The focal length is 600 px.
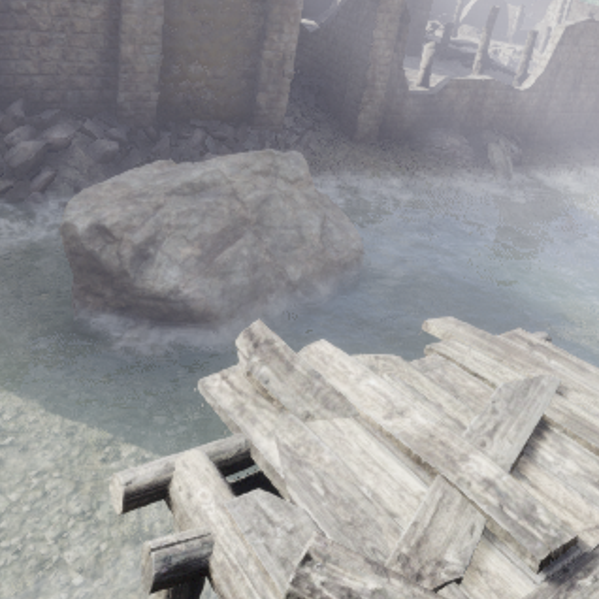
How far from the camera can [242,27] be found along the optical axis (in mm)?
20698

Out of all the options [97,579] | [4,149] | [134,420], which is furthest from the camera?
[4,149]

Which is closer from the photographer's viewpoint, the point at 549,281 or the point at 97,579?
the point at 97,579

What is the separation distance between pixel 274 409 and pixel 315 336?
10377mm

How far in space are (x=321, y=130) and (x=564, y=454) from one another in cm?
2238

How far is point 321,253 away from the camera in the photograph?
56.0ft

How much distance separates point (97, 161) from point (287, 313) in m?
8.32

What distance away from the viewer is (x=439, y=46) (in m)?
37.4

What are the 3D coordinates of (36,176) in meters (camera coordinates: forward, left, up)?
(17.94, 7.65, 3.74)

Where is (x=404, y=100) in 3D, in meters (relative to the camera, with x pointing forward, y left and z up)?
(26.15, -4.80, 9.14)

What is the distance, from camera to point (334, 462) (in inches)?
204

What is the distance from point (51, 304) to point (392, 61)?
677 inches

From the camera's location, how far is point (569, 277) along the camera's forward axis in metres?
21.5

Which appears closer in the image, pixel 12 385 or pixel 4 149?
pixel 12 385

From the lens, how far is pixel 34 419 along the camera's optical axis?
40.9ft

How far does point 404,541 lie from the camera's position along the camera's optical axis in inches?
174

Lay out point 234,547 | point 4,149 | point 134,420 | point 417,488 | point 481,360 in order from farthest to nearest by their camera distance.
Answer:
point 4,149 → point 134,420 → point 481,360 → point 417,488 → point 234,547

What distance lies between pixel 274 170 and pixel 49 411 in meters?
8.29

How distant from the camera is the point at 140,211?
14.1 metres

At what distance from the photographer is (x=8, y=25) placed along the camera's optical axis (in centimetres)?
1804

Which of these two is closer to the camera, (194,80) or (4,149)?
(4,149)

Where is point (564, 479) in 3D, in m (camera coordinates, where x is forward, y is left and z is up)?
(5.12, -2.18, -1.43)

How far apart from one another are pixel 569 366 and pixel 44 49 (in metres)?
18.6
